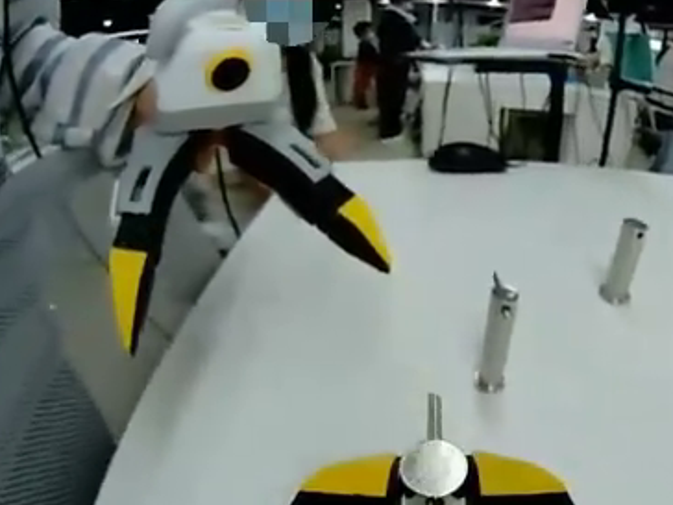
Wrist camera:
What distance is the spot at pixel (187, 252) from the camera at? No need to be exact. 34 cm
Tell me the distance from the camera to the spot at pixel (431, 0). No need to be exact. 449 cm
Tell me: the spot at pixel (326, 407) or the spot at pixel (415, 191), which is nearer the camera? The spot at pixel (326, 407)
Farther one, the spot at pixel (605, 363) or the spot at pixel (365, 492)? The spot at pixel (605, 363)
Q: distance between the spot at pixel (365, 492) and the spot at pixel (187, 252)? No need to be exact. 30 cm
How far does the spot at pixel (553, 433) lie from the point of view of this shot? No need to be exact. 16 cm
